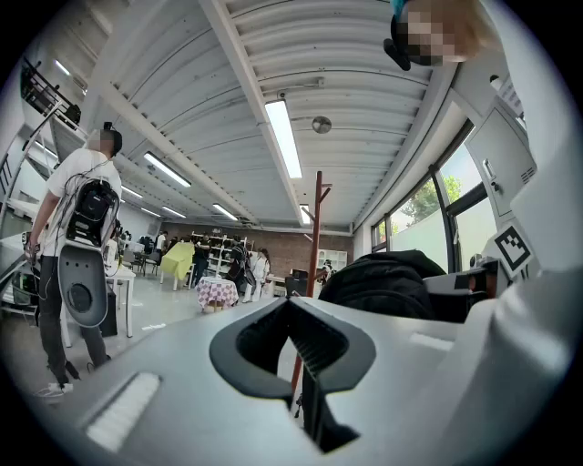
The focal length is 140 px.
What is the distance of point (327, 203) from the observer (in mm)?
3640

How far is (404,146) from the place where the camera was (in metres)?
1.456

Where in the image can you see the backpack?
(383,285)

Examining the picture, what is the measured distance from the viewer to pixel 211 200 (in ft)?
13.902

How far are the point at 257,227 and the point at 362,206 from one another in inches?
153.29

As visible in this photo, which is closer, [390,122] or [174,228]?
[390,122]

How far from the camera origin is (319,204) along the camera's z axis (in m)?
0.705

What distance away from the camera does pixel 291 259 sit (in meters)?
5.093

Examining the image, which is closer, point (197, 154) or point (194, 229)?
point (197, 154)

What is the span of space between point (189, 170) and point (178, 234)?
4.524 metres

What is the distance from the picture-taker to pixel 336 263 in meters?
4.642

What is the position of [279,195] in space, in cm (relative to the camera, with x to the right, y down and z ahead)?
(-23.1, -93.2, 352.4)

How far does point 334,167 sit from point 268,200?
2.165 metres

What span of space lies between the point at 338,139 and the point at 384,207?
6.631ft

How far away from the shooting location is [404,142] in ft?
4.698

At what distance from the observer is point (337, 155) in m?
2.008

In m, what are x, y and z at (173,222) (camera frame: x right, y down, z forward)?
(-5.668, -0.403, 5.651)

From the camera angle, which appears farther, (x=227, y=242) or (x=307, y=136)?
(x=227, y=242)
